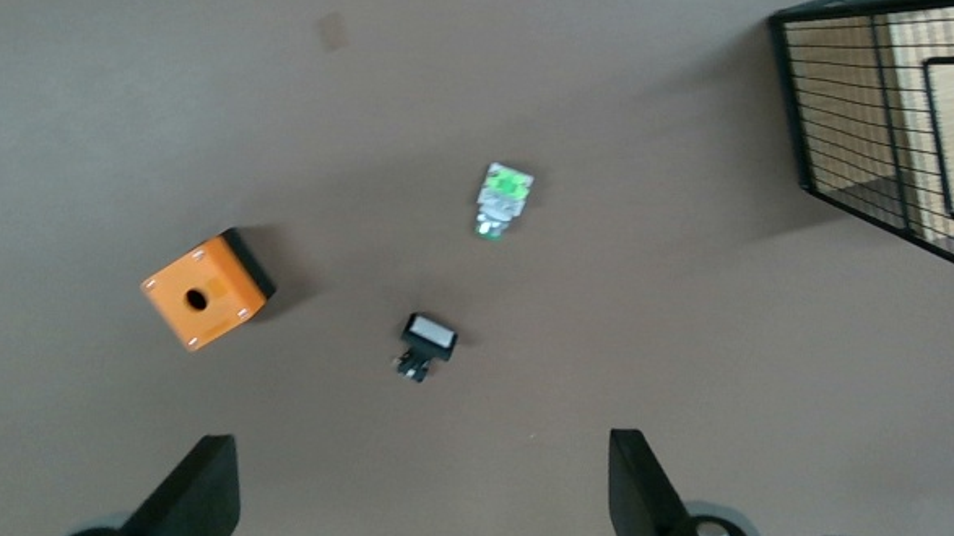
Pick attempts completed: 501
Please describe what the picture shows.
The picture shows an orange and black box with a round hole, two small components and part of a black wire-mesh container on a plain grey surface, with two dark gripper fingers at the bottom edge.

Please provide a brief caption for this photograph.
Small components on a grey surface

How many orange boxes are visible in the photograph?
There is one orange box visible.

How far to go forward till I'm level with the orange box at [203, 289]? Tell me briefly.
About 38.2 centimetres.

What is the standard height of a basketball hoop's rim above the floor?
The rim of a standard basketball hoop is 10 feet, or about 3.05 metres, above the floor.

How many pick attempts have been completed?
A total of 501 pick attempts have been completed.

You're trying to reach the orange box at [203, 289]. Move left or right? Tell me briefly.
I'd say left.

